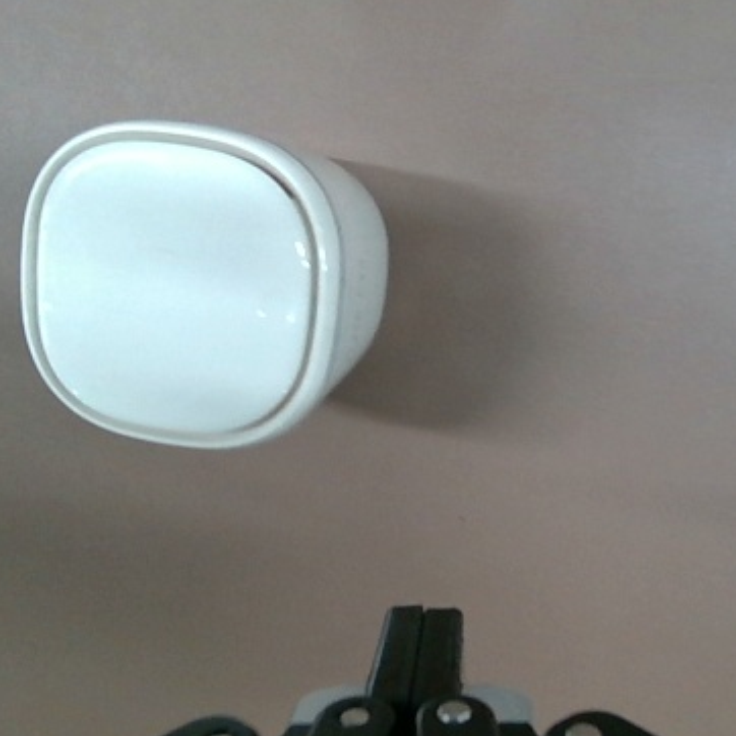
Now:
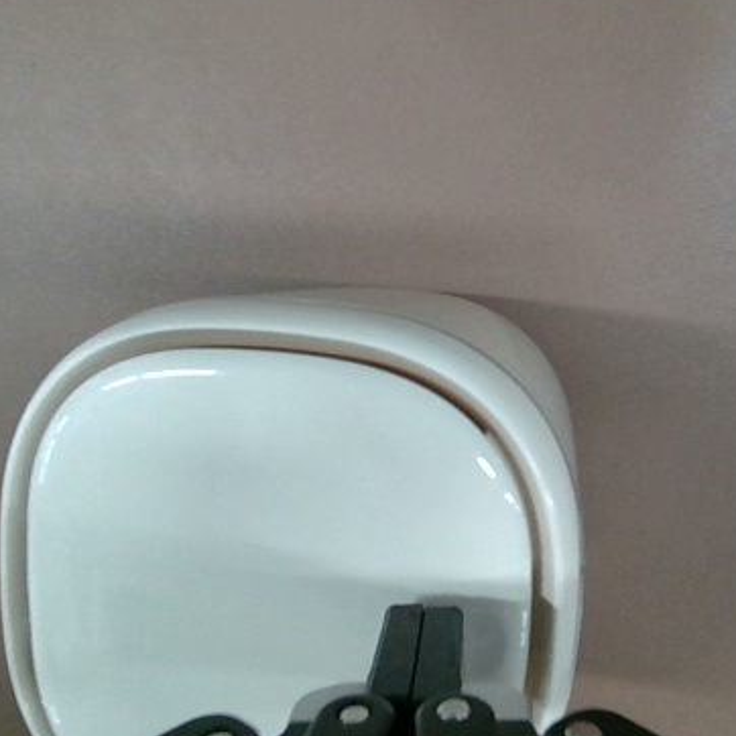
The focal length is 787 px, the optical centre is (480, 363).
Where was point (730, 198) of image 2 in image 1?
[523, 100]
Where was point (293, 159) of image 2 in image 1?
[220, 57]
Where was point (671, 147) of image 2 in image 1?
[484, 62]
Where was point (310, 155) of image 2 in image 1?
[232, 55]
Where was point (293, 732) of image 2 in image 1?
on the gripper
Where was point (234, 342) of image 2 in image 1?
[159, 144]
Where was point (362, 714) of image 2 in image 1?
on the gripper
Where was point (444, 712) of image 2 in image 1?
on the gripper
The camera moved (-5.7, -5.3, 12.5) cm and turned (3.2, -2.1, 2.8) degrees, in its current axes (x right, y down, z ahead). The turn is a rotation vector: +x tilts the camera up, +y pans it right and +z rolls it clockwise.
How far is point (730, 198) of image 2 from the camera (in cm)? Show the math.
Same point in image 1: (523, 100)
Lens distortion: small
Corrected for the turn = (523, 100) rotated by (-3.2, 2.1, -2.8) degrees = (539, 145)
Disparity in x = 539 - 730 = -191 px
Pixels from centre = 539 - 480 = 59 px
Depth = (focal length * move right - pixels from centre * move ahead) / disparity = (787 * (-5.7) - 59 * 12.5) / (-191) = (-4485.9 - 737.5) / (-191) = -5223.4 / (-191) = 27.3 cm
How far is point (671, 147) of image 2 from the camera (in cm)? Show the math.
Same point in image 1: (484, 62)
Lens distortion: small
Corrected for the turn = (484, 62) rotated by (-3.2, 2.1, -2.8) degrees = (499, 111)
Disparity in x = 499 - 671 = -172 px
Pixels from centre = 499 - 480 = 19 px
Depth = (focal length * move right - pixels from centre * move ahead) / disparity = (787 * (-5.7) - 19 * 12.5) / (-172) = (-4485.9 - 237.5) / (-172) = -4723.4 / (-172) = 27.5 cm
